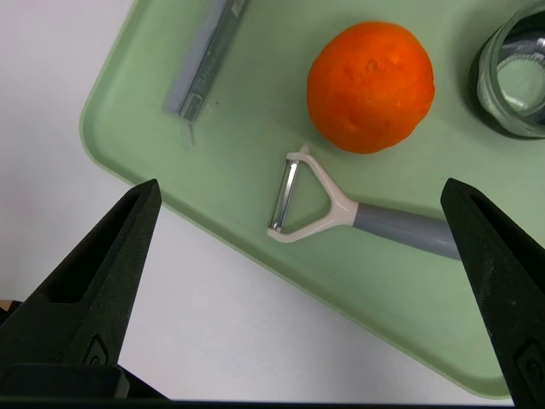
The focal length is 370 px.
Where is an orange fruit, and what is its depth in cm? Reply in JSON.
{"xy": [369, 92], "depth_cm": 19.1}
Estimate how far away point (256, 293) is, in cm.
28.4
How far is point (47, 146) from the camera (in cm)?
30.6
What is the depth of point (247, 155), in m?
0.277
